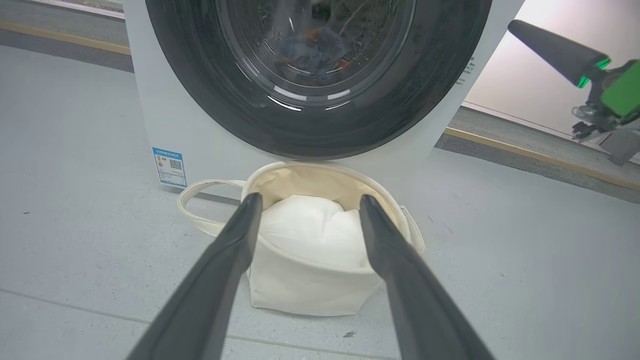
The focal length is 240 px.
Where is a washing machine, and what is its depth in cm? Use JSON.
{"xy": [307, 80], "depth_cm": 52.0}
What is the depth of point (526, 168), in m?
1.292
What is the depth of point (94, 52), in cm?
102.8
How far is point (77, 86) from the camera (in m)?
0.898
